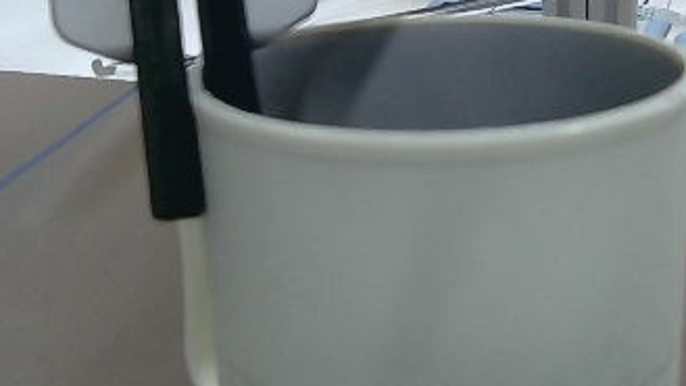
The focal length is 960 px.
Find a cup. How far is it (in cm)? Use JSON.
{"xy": [445, 276], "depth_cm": 12.8}
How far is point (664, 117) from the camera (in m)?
0.134
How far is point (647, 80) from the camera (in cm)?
16.7
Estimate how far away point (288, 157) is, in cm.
13.2
